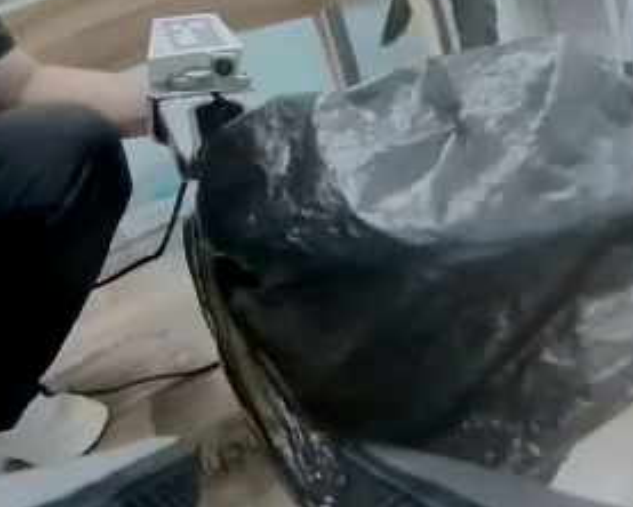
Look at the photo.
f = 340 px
the spot at pixel [245, 94] camera range = 12.3 inches.
the spot at pixel [327, 74] distance from viewpoint = 80.8 inches.
the spot at pixel [190, 307] camera distance = 26.7 inches.
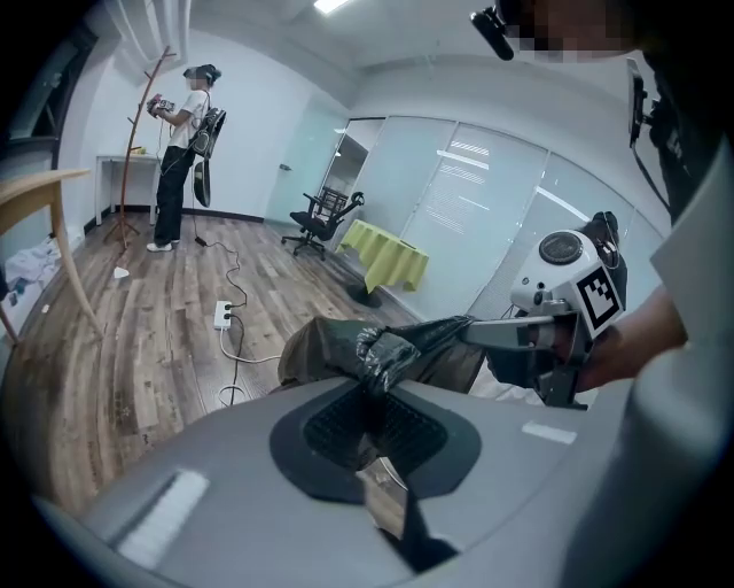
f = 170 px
the spot at pixel [437, 272] camera range = 76.4 inches.
the spot at pixel [491, 168] distance from viewpoint = 56.3 inches.
the spot at pixel [219, 233] camera distance = 67.1 inches.
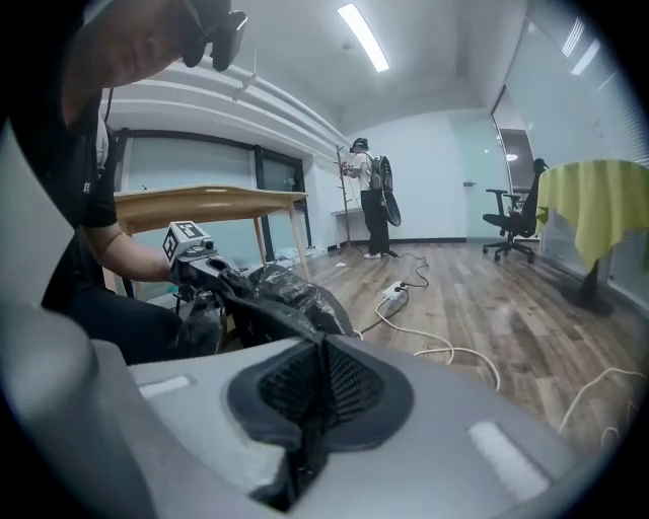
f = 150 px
the spot at pixel [448, 247] camera range = 78.4 inches.
the spot at pixel [422, 331] distance from viewpoint = 21.0 inches.
the spot at pixel [395, 134] camera distance = 93.6 inches.
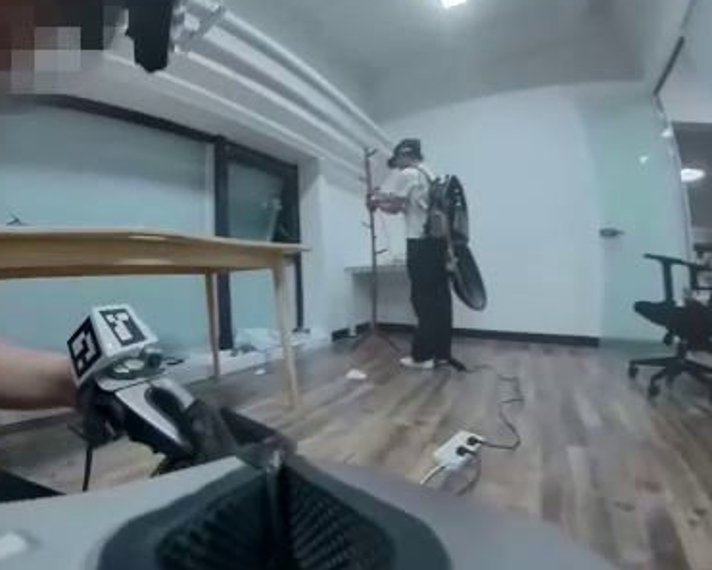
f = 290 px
the spot at pixel [219, 87] camera range = 65.1 inches.
the spot at pixel [118, 206] distance from viewpoint = 55.8 inches.
the spot at pixel [171, 325] camera distance = 68.6 inches.
